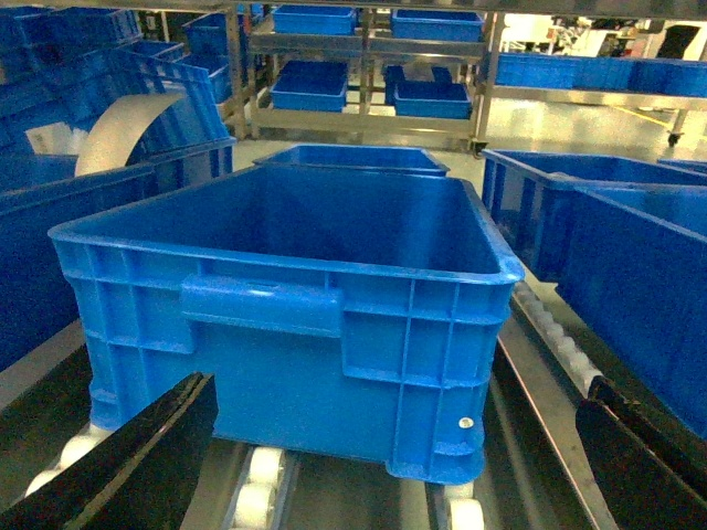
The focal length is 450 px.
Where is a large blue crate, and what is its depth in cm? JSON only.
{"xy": [335, 293], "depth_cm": 28.0}
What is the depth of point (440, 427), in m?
0.321
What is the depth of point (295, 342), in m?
0.306
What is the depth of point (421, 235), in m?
0.675
